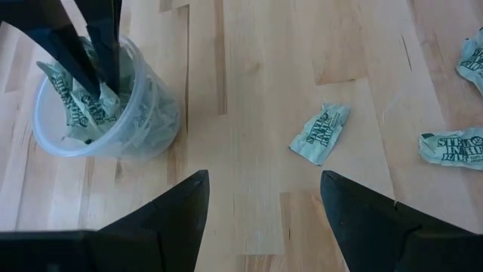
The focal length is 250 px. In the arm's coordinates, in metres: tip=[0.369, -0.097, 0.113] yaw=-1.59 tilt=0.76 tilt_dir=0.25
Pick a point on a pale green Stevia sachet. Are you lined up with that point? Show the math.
Pale green Stevia sachet: pixel (312, 143)
Going straight down, the gripper lands at: (287, 205)
Gap right in the image ~ 0.025 m
Gap up in the image ~ 0.048 m
Image right, in the arm's axes = (cos(yaw), sin(yaw)) = (cos(-1.59), sin(-1.59)) = (-0.019, -1.000)
Image up, in the arm's axes = (-sin(yaw), cos(yaw)) = (1.000, -0.019)
Move = gap right * image right + gap up * image up = 0.025 * (-0.019, -1.000) + 0.048 * (1.000, -0.019) = (0.048, -0.026) m
Target = tip + move = (0.369, -0.097) + (0.048, -0.026) = (0.417, -0.123) m
Length of the move = sqrt(0.048**2 + (-0.026)**2) = 0.055 m
Lined up (within 0.02 m)? 0.055 >= 0.02, so no
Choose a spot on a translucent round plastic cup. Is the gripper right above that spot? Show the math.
Translucent round plastic cup: pixel (139, 136)
Going straight down, the gripper lands at: (287, 205)
Gap right in the image ~ -0.109 m
Gap up in the image ~ 0.050 m
Image right, in the arm's axes = (cos(yaw), sin(yaw)) = (cos(-1.59), sin(-1.59)) = (-0.019, -1.000)
Image up, in the arm's axes = (-sin(yaw), cos(yaw)) = (1.000, -0.019)
Move = gap right * image right + gap up * image up = -0.109 * (-0.019, -1.000) + 0.050 * (1.000, -0.019) = (0.052, 0.108) m
Target = tip + move = (0.369, -0.097) + (0.052, 0.108) = (0.421, 0.011) m
Length of the move = sqrt(0.052**2 + 0.108**2) = 0.120 m
Lined up (within 0.02 m)? 0.120 >= 0.02, so no
